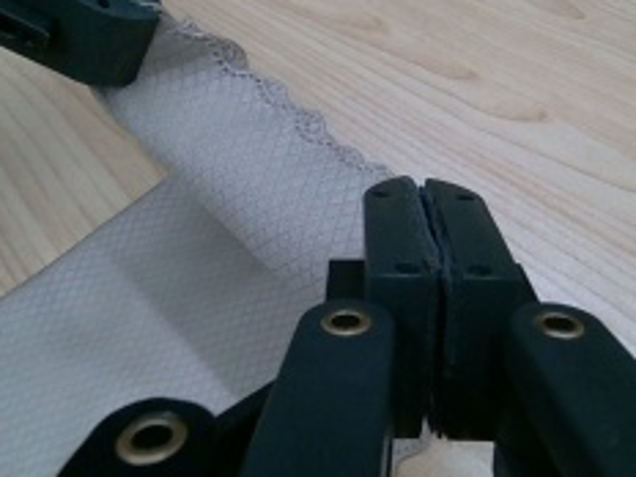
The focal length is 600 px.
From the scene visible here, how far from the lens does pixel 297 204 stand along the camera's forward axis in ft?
0.364

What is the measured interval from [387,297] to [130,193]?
0.538 feet

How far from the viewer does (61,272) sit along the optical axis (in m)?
0.200

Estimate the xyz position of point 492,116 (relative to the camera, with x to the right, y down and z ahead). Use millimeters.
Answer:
(65, -45, 215)

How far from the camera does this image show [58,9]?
0.130 m

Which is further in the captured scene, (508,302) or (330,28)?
(330,28)

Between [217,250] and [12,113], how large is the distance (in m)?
0.122

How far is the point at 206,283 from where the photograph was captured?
0.191 metres

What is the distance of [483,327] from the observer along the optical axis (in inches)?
3.02

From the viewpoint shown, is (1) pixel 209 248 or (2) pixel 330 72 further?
(2) pixel 330 72

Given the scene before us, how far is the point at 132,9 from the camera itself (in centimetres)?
13.4

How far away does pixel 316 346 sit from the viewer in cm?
6.8

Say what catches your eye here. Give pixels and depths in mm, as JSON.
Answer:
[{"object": "cloth", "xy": [201, 253], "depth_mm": 197}]

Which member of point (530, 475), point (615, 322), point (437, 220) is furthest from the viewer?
point (615, 322)

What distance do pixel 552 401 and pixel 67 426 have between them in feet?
0.508

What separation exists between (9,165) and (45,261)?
52 millimetres

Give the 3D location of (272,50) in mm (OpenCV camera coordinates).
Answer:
(-19, -80, 251)

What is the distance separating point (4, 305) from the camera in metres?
0.197
